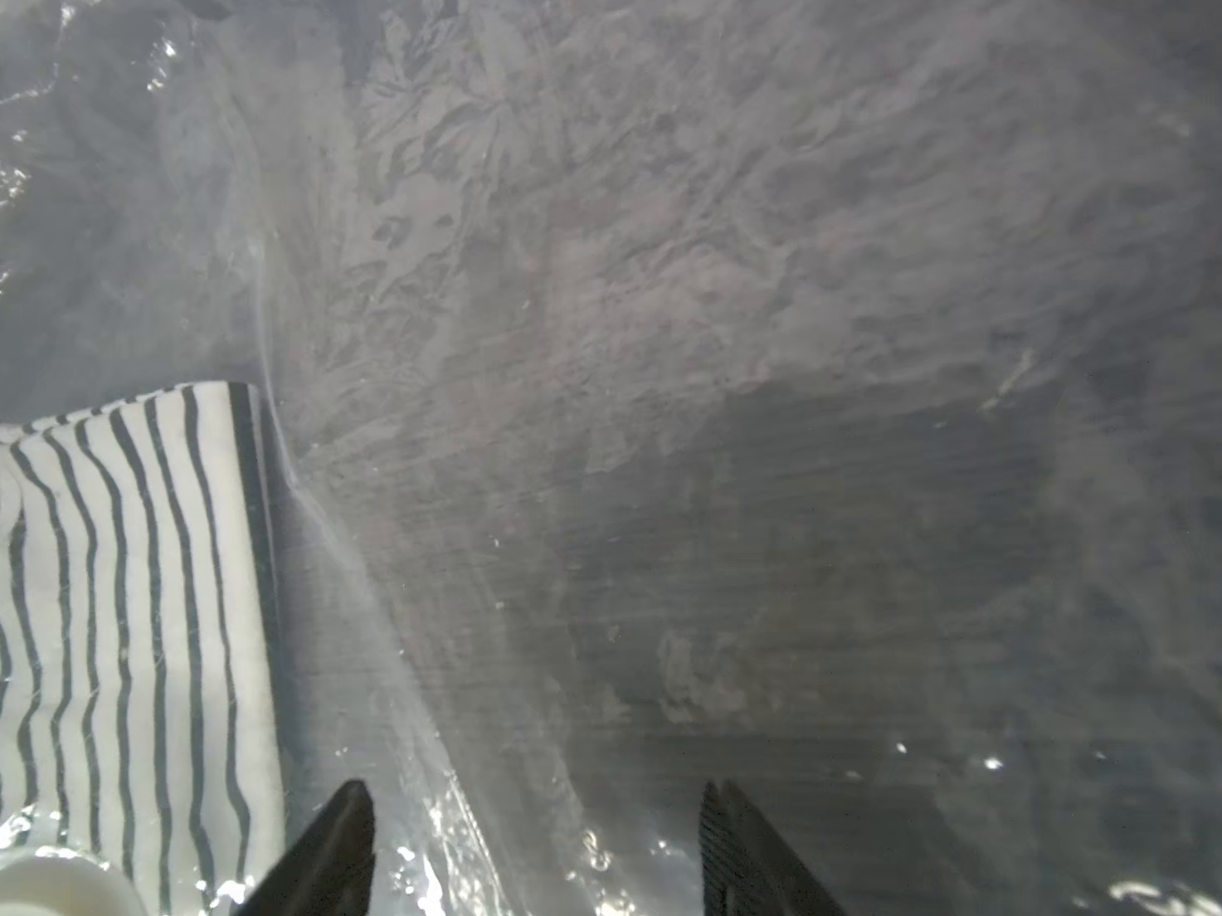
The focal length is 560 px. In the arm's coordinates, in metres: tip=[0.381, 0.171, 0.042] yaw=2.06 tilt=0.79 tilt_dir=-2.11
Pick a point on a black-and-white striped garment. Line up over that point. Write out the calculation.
Black-and-white striped garment: at (27, 631)
Going straight down, the gripper lands at: (612, 769)
Offset right in the picture ~ -0.204 m
Offset up in the picture ~ 0.021 m
Picture right, in the arm's axes = (cos(yaw), sin(yaw)) = (cos(2.06), sin(2.06)) = (-0.470, 0.883)
Picture up, in the arm's axes = (-sin(yaw), cos(yaw)) = (-0.883, -0.470)
Move = offset right * picture right + offset up * picture up = -0.204 * (-0.470, 0.883) + 0.021 * (-0.883, -0.470) = (0.077, -0.190) m
Goal = tip + move = (0.381, 0.171) + (0.077, -0.190) = (0.458, -0.019) m
Length of the move = sqrt(0.077**2 + (-0.190)**2) = 0.205 m
Lined up already (within 0.02 m)? 0.205 >= 0.02, so no
